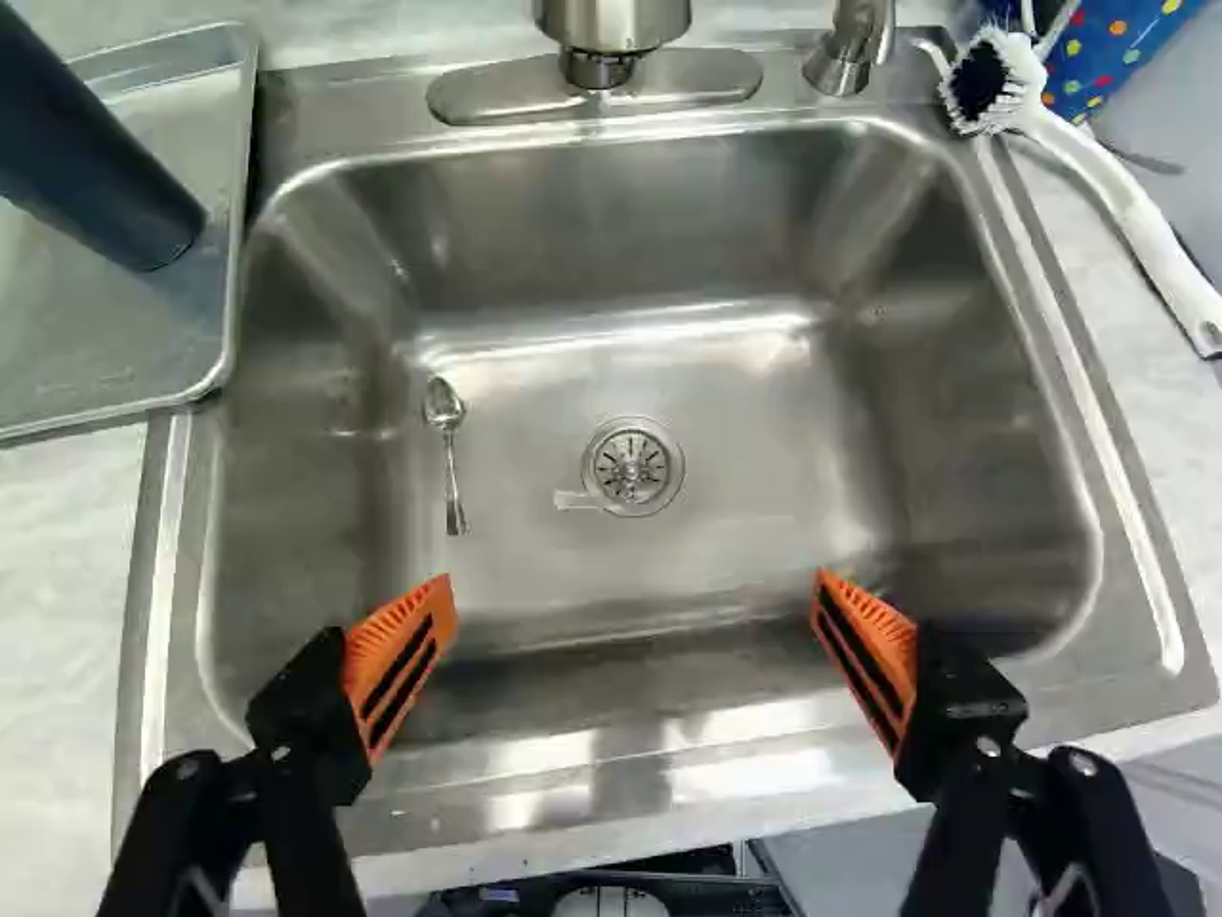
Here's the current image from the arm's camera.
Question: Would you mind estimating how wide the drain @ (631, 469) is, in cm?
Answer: 11.1 centimeters

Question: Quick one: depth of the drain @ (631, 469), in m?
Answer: 0.502 meters

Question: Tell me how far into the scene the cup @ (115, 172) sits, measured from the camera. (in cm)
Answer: 25.6 centimeters

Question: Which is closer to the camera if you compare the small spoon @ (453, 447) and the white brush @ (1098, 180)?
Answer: The white brush

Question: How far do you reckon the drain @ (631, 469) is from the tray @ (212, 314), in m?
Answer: 0.358 meters

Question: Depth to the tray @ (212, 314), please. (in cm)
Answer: 29.5 centimeters

